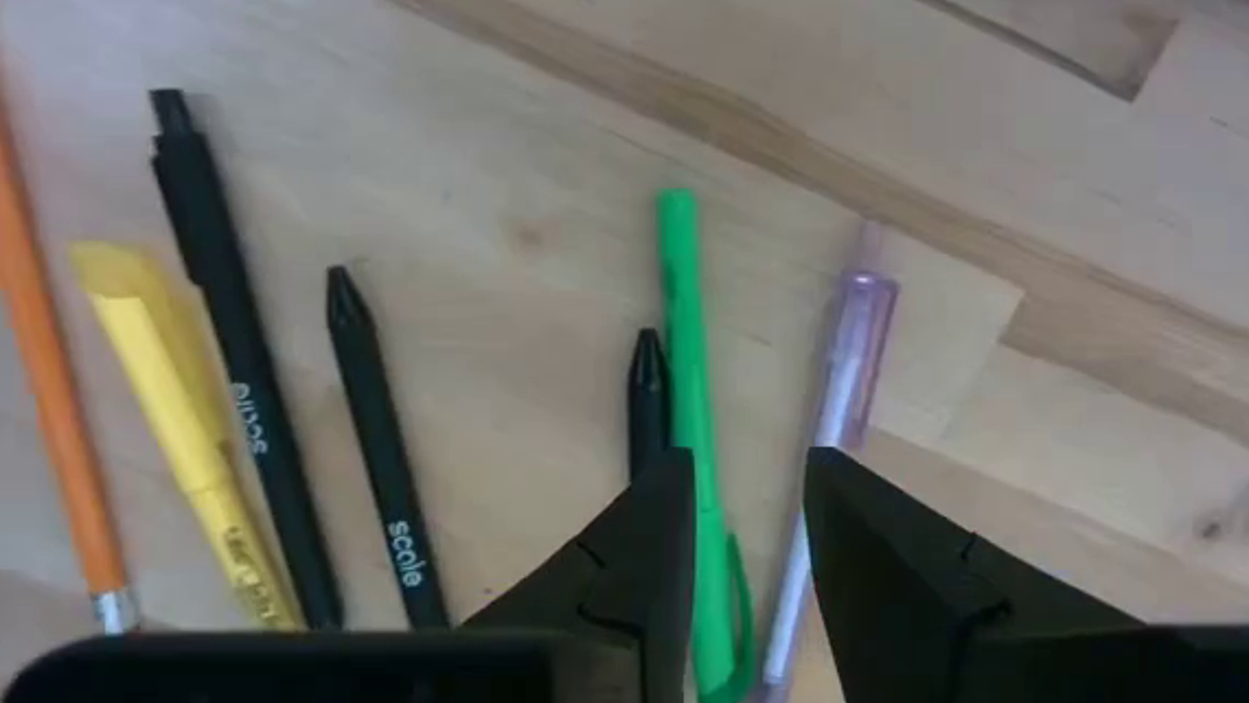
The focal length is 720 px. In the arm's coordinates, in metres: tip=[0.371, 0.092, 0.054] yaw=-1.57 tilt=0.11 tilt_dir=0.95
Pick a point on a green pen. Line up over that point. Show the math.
Green pen: at (691, 390)
Spot straight below the gripper: (761, 366)
Offset right in the picture ≈ -0.016 m
Offset up in the picture ≈ -0.004 m
Picture right, in the arm's axes = (cos(yaw), sin(yaw)) = (cos(-1.57), sin(-1.57)) = (0.001, -1.000)
Picture up, in the arm's axes = (-sin(yaw), cos(yaw)) = (1.000, 0.001)
Move = offset right × picture right + offset up × picture up = -0.016 × (0.001, -1.000) + (-0.004) × (1.000, 0.001) = (-0.004, 0.016) m
New position = tip + move = (0.371, 0.092) + (-0.004, 0.016) = (0.367, 0.108) m
Distance to move = √((-0.004)² + 0.016²) = 0.016 m
Lined up already (within 0.02 m)? 0.016 < 0.02, so yes
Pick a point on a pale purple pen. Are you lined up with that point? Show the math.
Pale purple pen: at (844, 401)
Spot straight below the gripper: (761, 366)
Offset right in the picture ≈ 0.020 m
Offset up in the picture ≈ -0.008 m
Picture right, in the arm's axes = (cos(yaw), sin(yaw)) = (cos(-1.57), sin(-1.57)) = (0.001, -1.000)
Picture up, in the arm's axes = (-sin(yaw), cos(yaw)) = (1.000, 0.001)
Move = offset right × picture right + offset up × picture up = 0.020 × (0.001, -1.000) + (-0.008) × (1.000, 0.001) = (-0.008, -0.020) m
New position = tip + move = (0.371, 0.092) + (-0.008, -0.020) = (0.363, 0.072) m
Distance to move = √((-0.008)² + (-0.020)²) = 0.022 m
Lined up (within 0.02 m)? 0.022 ≥ 0.02, so no
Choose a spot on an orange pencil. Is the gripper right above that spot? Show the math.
Orange pencil: at (49, 390)
Spot straight below the gripper: (761, 366)
Offset right in the picture ≈ -0.175 m
Offset up in the picture ≈ -0.007 m
Picture right, in the arm's axes = (cos(yaw), sin(yaw)) = (cos(-1.57), sin(-1.57)) = (0.001, -1.000)
Picture up, in the arm's axes = (-sin(yaw), cos(yaw)) = (1.000, 0.001)
Move = offset right × picture right + offset up × picture up = -0.175 × (0.001, -1.000) + (-0.007) × (1.000, 0.001) = (-0.007, 0.175) m
New position = tip + move = (0.371, 0.092) + (-0.007, 0.175) = (0.364, 0.267) m
Distance to move = √((-0.007)² + 0.175²) = 0.175 m
Lined up (within 0.02 m)? 0.175 ≥ 0.02, so no
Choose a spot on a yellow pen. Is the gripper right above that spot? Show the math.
Yellow pen: at (187, 443)
Spot straight below the gripper: (761, 366)
Offset right in the picture ≈ -0.139 m
Offset up in the picture ≈ -0.019 m
Picture right, in the arm's axes = (cos(yaw), sin(yaw)) = (cos(-1.57), sin(-1.57)) = (0.001, -1.000)
Picture up, in the arm's axes = (-sin(yaw), cos(yaw)) = (1.000, 0.001)
Move = offset right × picture right + offset up × picture up = -0.139 × (0.001, -1.000) + (-0.019) × (1.000, 0.001) = (-0.019, 0.139) m
New position = tip + move = (0.371, 0.092) + (-0.019, 0.139) = (0.352, 0.231) m
Distance to move = √((-0.019)² + 0.139²) = 0.140 m
Lined up (within 0.02 m)? 0.140 ≥ 0.02, so no
